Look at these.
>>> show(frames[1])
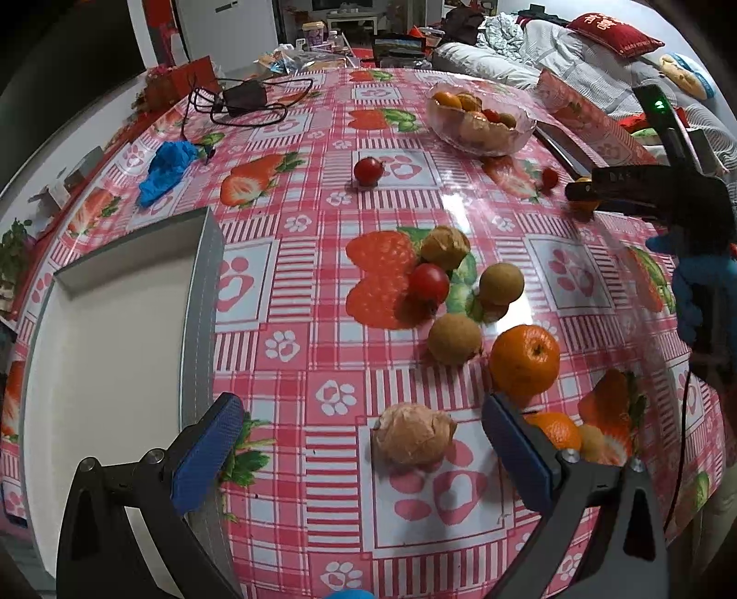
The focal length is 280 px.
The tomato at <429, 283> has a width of 2cm.
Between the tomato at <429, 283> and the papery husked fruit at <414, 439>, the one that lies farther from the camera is the tomato.
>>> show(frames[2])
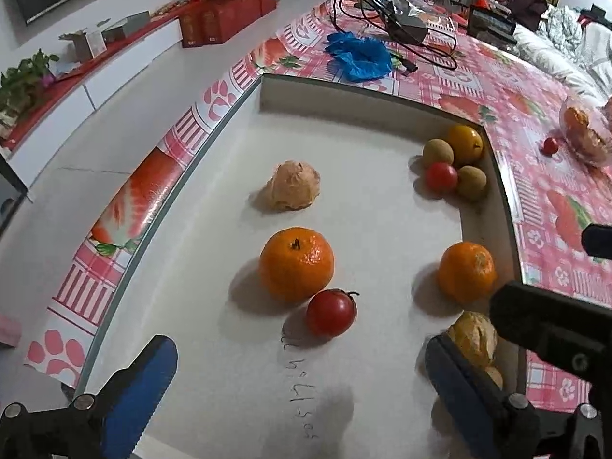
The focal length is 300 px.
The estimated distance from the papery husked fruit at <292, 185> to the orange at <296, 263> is 6cm.
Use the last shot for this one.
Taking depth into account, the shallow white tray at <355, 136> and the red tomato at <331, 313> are 17cm apart.
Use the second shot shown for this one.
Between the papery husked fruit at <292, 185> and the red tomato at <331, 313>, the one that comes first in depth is the red tomato.
